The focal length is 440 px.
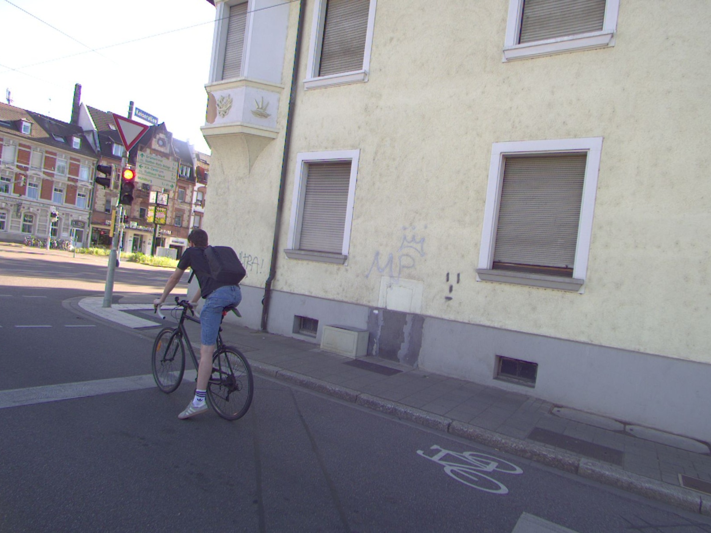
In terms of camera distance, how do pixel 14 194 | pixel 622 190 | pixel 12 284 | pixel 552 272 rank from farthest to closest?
pixel 14 194
pixel 12 284
pixel 552 272
pixel 622 190

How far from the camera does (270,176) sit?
9.40 m

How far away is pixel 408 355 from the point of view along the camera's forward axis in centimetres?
724

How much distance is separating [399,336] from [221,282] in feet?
12.7

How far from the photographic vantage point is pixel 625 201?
5.74 m

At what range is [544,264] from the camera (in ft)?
21.1

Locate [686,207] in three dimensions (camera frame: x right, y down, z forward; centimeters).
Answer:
(417, -71, 538)

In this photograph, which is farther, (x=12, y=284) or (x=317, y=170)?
(x=12, y=284)

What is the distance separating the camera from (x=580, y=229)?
6057 mm

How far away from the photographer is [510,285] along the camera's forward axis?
6499mm

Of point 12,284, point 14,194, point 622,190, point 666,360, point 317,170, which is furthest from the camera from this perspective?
point 14,194

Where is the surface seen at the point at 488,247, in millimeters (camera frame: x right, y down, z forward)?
(2073, -279, 6735)

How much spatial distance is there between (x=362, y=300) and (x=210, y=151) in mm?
5293

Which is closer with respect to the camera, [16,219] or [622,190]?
[622,190]

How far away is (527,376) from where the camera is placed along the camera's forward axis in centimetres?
869

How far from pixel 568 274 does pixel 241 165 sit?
7058 millimetres

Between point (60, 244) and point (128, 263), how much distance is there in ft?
96.3

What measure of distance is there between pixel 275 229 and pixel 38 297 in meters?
6.32

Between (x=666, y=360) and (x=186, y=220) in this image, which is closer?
(x=666, y=360)

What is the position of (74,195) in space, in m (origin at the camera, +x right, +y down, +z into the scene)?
(-33.69, -8.25, 54.49)

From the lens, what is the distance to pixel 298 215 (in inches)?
353

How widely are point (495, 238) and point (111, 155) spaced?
6216 centimetres

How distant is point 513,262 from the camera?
665 centimetres
